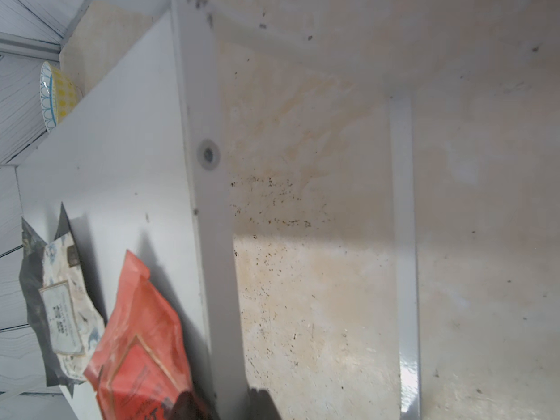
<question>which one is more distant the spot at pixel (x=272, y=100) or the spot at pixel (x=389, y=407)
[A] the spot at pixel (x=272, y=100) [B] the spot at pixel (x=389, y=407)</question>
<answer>A</answer>
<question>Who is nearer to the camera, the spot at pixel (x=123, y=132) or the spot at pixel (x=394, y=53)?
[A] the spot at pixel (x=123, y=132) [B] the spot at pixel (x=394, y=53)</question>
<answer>A</answer>
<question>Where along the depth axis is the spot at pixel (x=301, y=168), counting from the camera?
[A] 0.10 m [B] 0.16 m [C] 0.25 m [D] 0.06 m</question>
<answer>C</answer>
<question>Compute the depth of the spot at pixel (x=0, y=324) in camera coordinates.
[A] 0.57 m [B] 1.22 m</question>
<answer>A</answer>
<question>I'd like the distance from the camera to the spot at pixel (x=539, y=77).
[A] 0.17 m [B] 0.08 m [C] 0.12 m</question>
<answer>A</answer>
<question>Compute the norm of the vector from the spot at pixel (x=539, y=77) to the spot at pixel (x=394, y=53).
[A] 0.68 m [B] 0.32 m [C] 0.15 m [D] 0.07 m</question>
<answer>D</answer>
